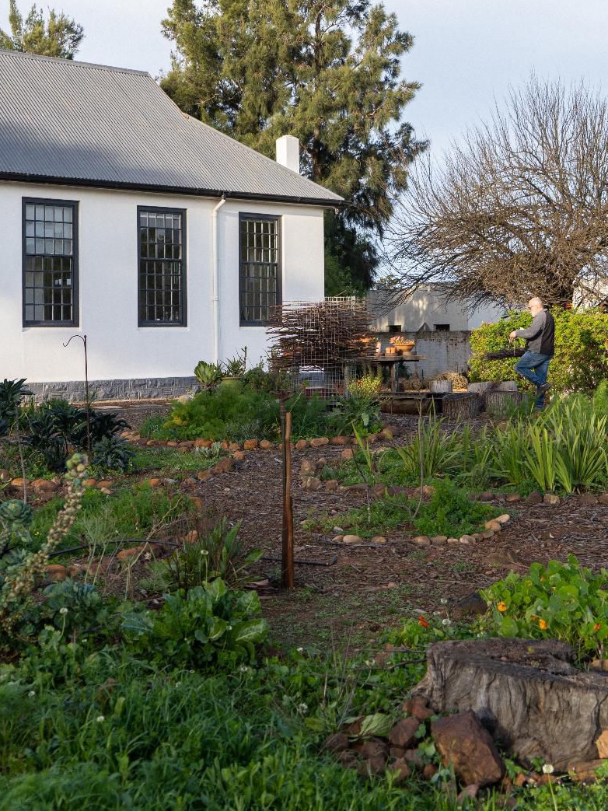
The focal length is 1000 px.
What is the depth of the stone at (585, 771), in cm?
286.7
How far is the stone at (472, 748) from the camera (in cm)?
283.0
